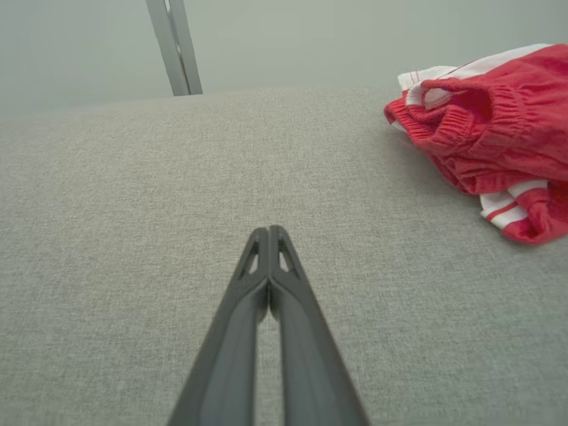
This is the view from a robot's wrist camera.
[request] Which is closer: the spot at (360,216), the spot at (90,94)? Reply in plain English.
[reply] In the comparison between the spot at (360,216) and the spot at (90,94), the closer to the camera is the spot at (360,216).
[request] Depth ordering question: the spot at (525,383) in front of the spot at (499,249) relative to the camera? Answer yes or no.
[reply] Yes
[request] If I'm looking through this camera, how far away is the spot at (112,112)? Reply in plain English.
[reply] The range from the camera to the spot at (112,112) is 37.2 cm.
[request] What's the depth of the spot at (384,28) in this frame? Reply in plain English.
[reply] The spot at (384,28) lies at roughly 64.7 cm from the camera.
